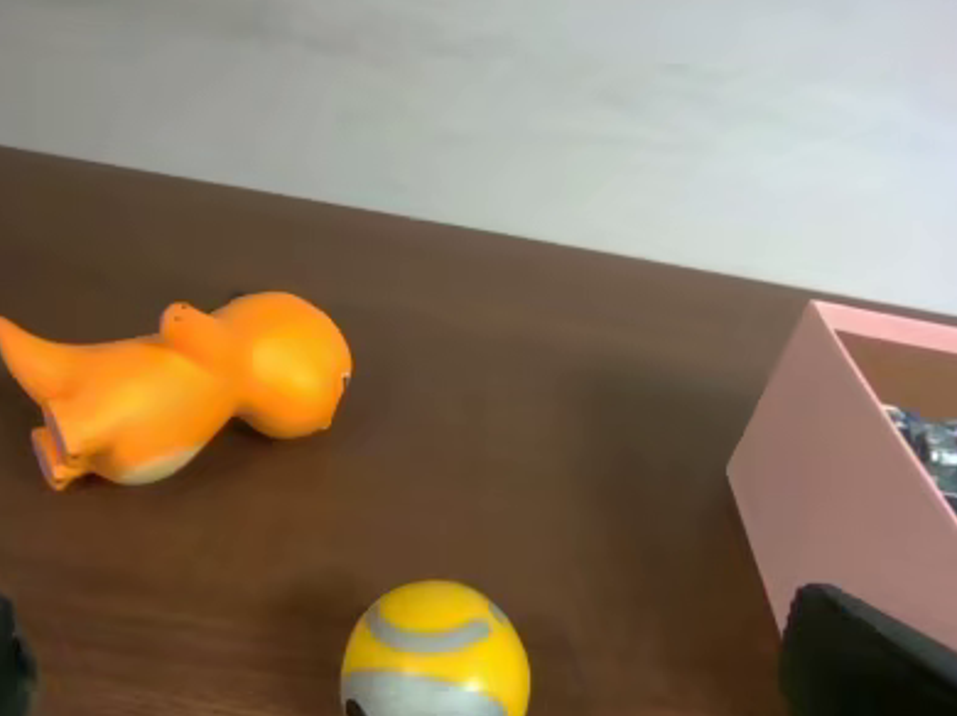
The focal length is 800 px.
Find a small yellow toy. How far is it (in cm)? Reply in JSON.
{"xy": [435, 677], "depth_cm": 22.0}
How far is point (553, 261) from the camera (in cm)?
59.8
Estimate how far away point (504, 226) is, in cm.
62.6
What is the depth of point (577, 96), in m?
0.570
